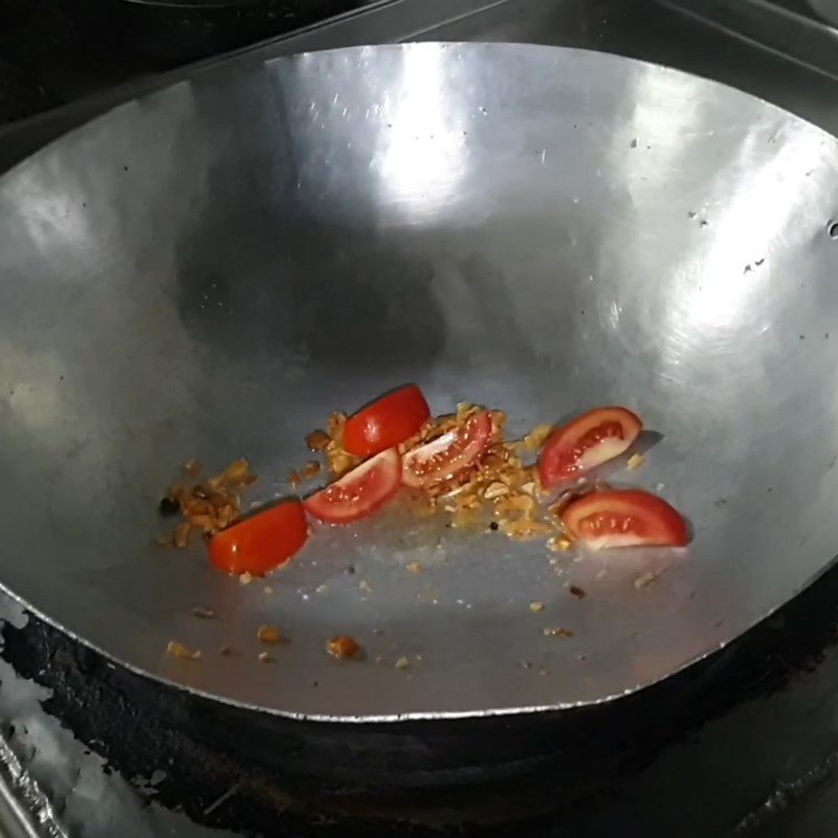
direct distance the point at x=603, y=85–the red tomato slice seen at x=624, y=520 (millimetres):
222
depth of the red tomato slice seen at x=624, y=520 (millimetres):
722
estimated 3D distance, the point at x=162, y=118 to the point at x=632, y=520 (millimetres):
288
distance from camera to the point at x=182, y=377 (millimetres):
764
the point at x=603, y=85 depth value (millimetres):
797
